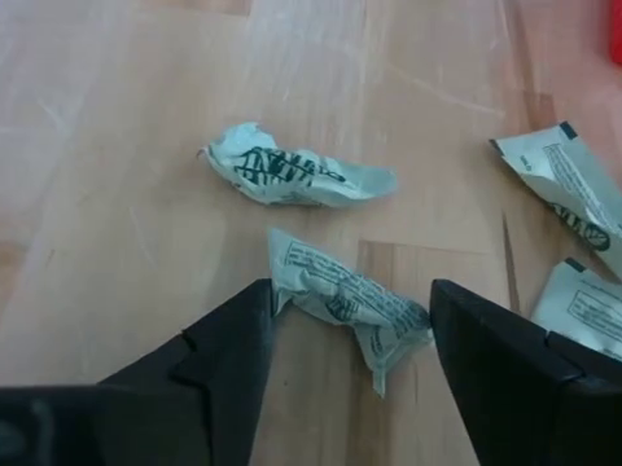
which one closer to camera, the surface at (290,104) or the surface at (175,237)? surface at (175,237)
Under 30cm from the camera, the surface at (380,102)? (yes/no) Yes.
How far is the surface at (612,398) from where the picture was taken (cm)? 4.9
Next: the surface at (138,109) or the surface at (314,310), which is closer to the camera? surface at (314,310)
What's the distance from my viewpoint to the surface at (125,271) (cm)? 11.1
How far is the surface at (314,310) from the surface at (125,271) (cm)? 5.1
